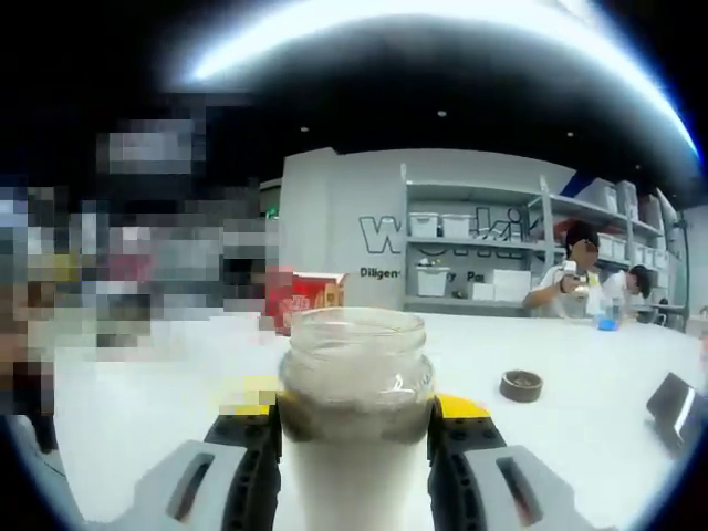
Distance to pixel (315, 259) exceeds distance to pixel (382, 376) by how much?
approx. 2.92 m

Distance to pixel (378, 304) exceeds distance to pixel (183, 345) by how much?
approx. 2.35 m

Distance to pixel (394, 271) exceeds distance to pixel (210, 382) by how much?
approx. 2.41 m

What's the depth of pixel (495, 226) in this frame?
approx. 2.16 m

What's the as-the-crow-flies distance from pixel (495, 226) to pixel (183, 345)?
approx. 2.70 m

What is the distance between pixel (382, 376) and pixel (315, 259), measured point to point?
approx. 2.99 m

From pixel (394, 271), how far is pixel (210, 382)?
approx. 2.53 m

